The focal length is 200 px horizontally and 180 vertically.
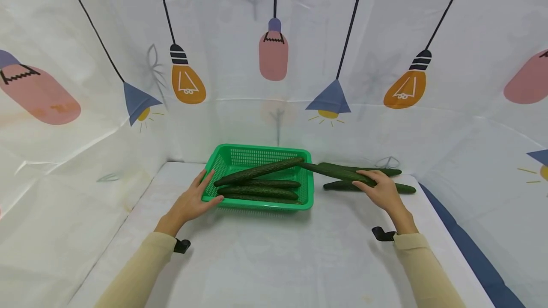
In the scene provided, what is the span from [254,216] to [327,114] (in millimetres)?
427

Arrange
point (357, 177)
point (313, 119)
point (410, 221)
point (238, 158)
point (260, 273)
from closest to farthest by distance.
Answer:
point (410, 221), point (260, 273), point (357, 177), point (313, 119), point (238, 158)

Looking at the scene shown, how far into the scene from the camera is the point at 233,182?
2.168 feet

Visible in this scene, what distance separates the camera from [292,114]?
0.631 metres

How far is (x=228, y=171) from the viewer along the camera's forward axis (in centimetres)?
77.0

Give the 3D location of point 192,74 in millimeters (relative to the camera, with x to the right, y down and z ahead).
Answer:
(-221, -243, 530)

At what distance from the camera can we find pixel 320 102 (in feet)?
1.930

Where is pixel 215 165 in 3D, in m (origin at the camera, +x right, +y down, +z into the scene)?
(-0.206, 0.040, 0.690)

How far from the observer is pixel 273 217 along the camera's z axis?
623 millimetres

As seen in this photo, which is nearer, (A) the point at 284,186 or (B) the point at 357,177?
(B) the point at 357,177

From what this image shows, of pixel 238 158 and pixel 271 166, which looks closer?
pixel 271 166

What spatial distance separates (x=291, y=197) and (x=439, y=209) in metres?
0.501

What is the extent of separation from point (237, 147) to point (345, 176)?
40.0cm

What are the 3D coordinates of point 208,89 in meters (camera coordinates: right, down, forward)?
(-0.189, -0.210, 0.560)

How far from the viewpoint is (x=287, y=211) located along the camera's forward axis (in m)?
0.636

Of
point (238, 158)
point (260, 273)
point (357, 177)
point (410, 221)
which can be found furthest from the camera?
point (238, 158)

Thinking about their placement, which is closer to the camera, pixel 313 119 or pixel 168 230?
pixel 168 230

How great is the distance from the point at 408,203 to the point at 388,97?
0.392 m

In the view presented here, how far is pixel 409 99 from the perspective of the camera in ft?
1.857

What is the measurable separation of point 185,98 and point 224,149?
234 millimetres

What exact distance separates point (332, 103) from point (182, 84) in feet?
1.432

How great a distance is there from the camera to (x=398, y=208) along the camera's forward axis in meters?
0.478

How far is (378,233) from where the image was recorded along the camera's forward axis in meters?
0.503
